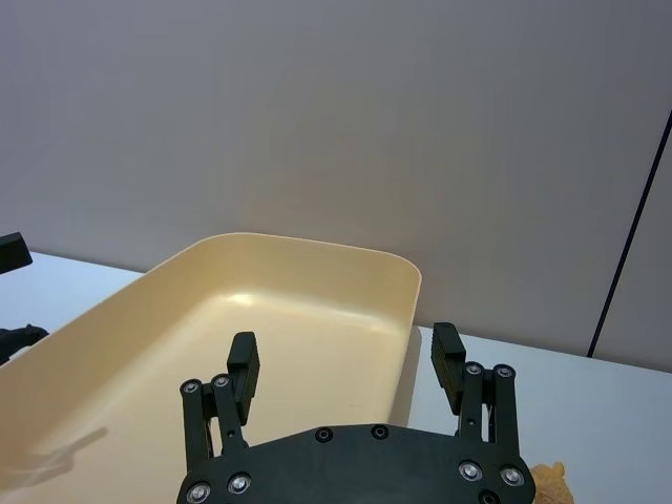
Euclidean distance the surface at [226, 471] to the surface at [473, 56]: 33.9 centimeters
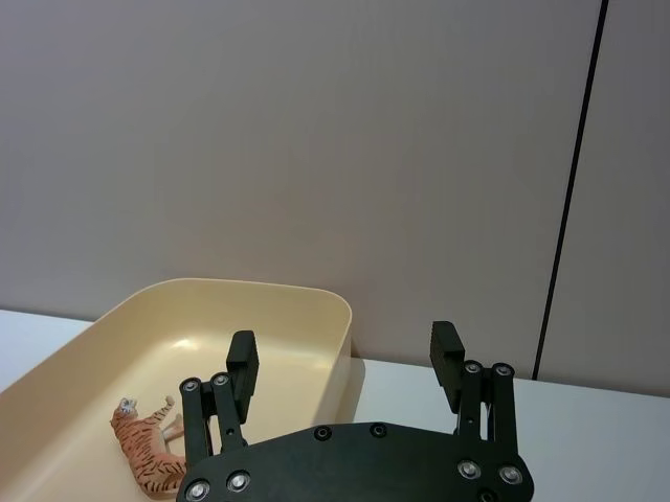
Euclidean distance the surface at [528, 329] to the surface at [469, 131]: 19.8 centimeters
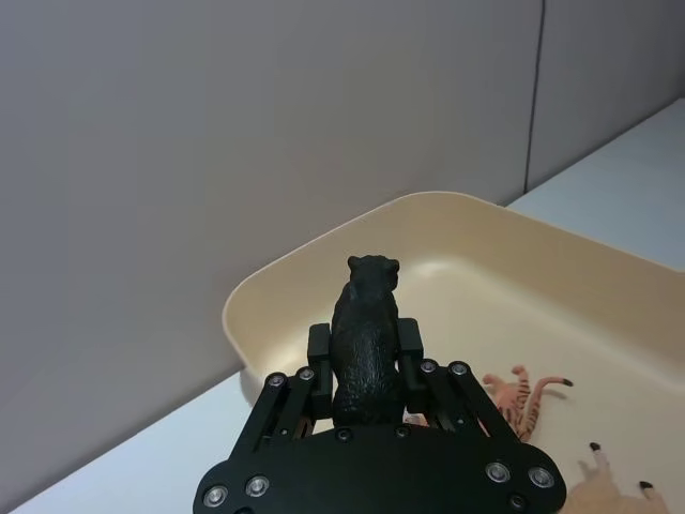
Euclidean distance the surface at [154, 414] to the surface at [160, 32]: 26.2 centimeters
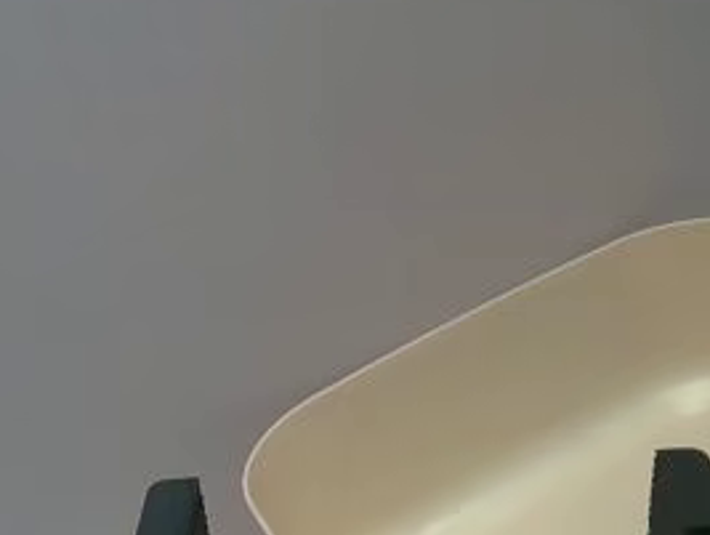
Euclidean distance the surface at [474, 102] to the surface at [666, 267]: 11.6 centimeters
